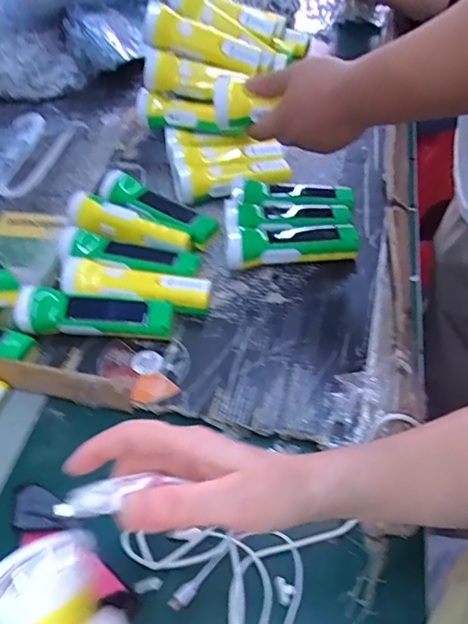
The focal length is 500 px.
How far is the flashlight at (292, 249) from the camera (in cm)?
62.6
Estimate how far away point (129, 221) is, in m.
0.622
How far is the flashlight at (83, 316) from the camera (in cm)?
55.5
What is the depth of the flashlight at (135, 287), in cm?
58.5
